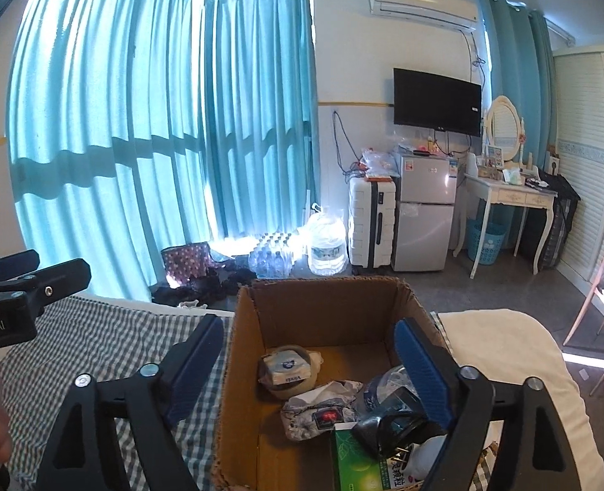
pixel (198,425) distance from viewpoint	0.3 m
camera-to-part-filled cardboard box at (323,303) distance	0.4 m
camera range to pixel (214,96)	1.8 m
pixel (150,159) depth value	1.3 m
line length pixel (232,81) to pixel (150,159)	0.9 m
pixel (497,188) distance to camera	1.3 m
